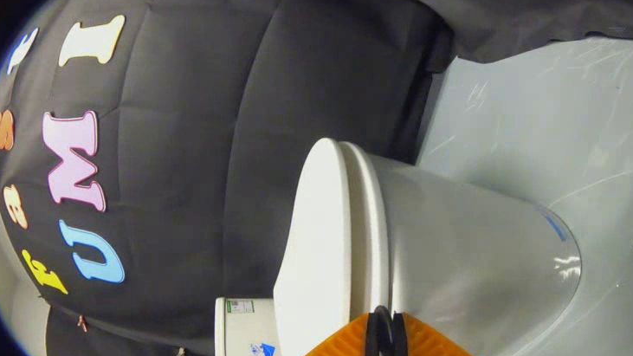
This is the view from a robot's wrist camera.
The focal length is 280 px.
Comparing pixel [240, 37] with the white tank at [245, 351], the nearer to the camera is the white tank at [245, 351].
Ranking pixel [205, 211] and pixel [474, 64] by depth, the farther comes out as pixel [205, 211].
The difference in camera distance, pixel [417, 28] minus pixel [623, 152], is 43.4 cm.
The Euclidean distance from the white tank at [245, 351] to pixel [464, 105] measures 78.3 cm.
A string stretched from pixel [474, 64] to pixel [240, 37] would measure 57.0 cm.
